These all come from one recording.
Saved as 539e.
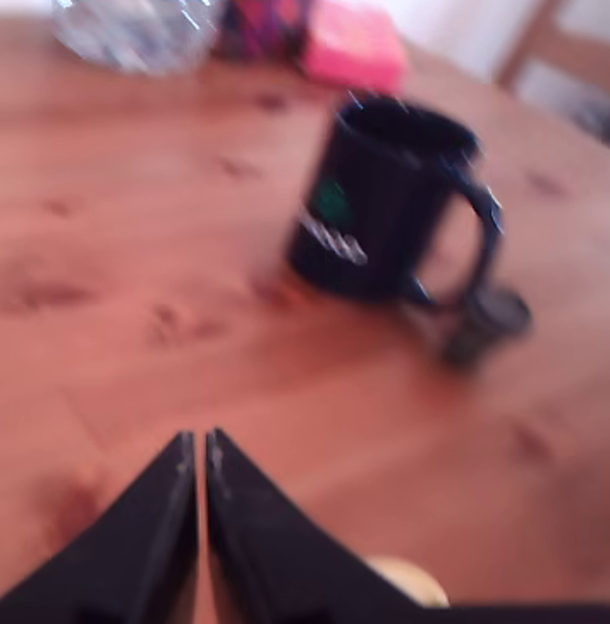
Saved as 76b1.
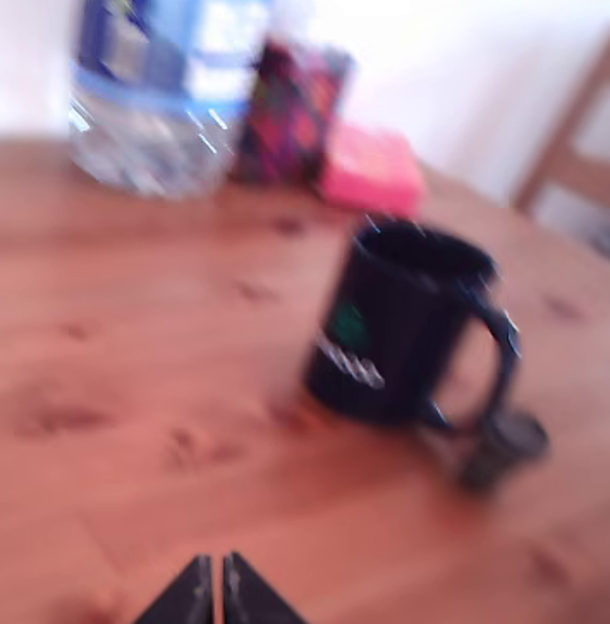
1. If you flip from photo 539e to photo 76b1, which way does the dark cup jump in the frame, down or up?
down
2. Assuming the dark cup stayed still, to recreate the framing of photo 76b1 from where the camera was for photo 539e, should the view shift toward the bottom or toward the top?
toward the top
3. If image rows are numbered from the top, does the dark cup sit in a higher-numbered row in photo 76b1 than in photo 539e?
yes
